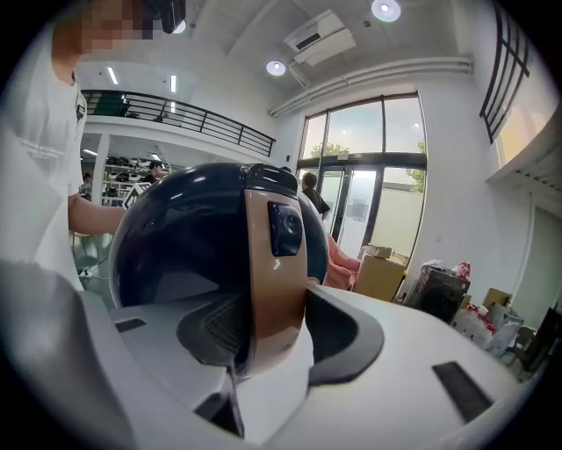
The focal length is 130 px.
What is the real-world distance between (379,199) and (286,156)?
10.224ft

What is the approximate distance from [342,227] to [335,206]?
541 mm

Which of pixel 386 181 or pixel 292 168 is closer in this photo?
pixel 386 181

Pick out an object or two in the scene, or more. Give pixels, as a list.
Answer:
- rice cooker lid (175, 237)

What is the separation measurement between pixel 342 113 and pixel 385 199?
108.86 inches

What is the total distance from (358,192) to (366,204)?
332 millimetres

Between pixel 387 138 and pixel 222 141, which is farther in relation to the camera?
pixel 222 141

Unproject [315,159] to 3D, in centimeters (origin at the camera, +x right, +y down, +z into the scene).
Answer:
(102.4, -181.7, 367.3)

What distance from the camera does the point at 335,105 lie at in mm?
3071

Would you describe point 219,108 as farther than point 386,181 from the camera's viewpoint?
Yes

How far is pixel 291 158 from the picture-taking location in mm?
4047

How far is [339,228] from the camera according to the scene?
3.086 m

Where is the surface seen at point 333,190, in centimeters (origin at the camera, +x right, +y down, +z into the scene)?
(135.8, -79.9, 329.2)

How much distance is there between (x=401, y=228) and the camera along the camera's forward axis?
2.077 meters

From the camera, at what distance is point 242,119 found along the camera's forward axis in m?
3.838

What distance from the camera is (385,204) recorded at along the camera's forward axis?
235.6 centimetres

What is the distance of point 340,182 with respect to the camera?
3117 millimetres

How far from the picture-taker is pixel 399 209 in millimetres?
2137
